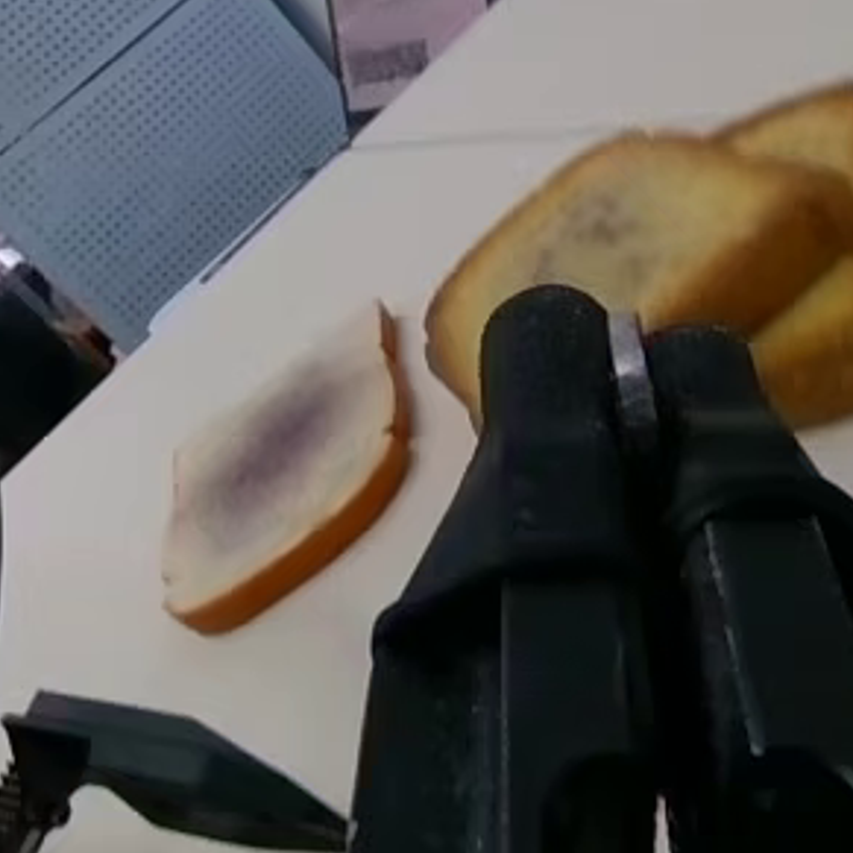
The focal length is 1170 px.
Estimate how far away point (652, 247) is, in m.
0.309
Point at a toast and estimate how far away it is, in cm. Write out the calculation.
Location: (294, 470)
Edges: (164, 571), (405, 393)
Apparent span = √((405 − 164)² + (571 − 393)²) = 300 px
Physical span ≈ 10.1 cm
Depth = focal length × physical span / apparent span = 1170 × 10.1 / 300 = 39.4 cm
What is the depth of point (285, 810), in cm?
20.3
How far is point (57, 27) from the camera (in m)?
1.401
